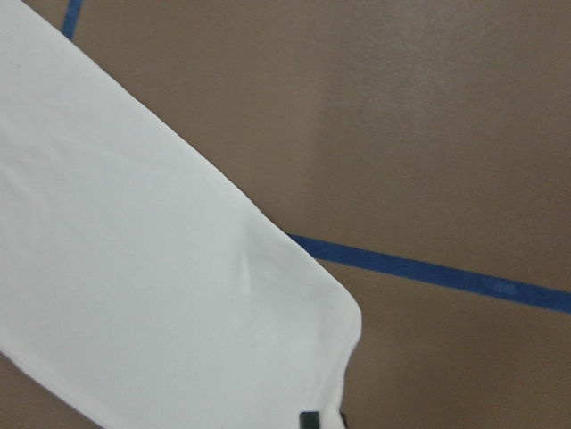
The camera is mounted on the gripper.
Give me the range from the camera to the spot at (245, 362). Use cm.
22.1 cm.

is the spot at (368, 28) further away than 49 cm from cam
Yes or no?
No.

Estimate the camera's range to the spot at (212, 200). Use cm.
23.4 cm.

